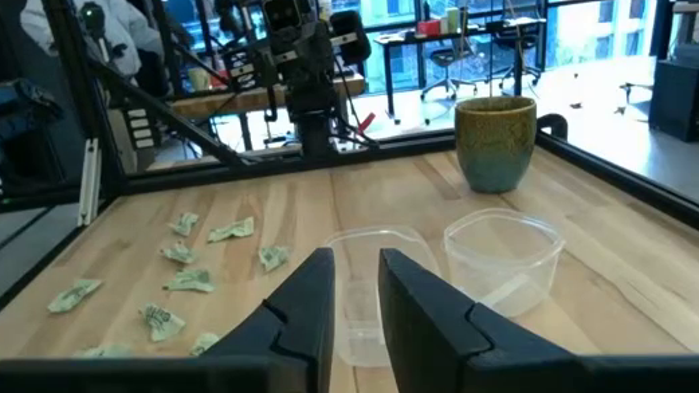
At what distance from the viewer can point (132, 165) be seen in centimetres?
78.7

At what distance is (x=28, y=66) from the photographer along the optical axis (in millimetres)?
3052

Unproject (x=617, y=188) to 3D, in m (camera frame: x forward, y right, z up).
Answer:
(0.560, 0.332, 0.010)

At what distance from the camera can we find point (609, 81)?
168.12 inches

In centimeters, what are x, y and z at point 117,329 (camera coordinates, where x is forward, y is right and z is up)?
(39.2, -21.5, -12.3)

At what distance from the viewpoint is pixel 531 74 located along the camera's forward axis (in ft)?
14.629

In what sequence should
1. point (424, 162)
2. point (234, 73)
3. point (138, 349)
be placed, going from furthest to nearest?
point (424, 162) > point (234, 73) > point (138, 349)

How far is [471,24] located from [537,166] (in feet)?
12.071

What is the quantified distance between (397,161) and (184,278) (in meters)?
0.416

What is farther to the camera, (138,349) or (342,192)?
(342,192)

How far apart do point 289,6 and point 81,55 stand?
0.348 metres

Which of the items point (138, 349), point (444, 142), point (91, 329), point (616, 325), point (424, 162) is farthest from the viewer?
point (444, 142)

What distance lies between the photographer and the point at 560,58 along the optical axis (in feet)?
14.405

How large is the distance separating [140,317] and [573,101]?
4.306 m

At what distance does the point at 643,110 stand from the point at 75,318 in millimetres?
4229

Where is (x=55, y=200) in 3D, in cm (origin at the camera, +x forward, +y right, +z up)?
(73.8, -51.7, -0.7)

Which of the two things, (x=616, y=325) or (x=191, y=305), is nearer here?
(x=616, y=325)

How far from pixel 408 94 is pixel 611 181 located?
3.917 meters

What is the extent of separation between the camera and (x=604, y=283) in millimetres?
390

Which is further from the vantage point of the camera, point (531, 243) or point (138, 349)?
point (531, 243)

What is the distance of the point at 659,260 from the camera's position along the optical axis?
41.1 cm

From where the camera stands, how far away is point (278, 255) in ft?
1.608

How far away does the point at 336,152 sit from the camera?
2.523 ft
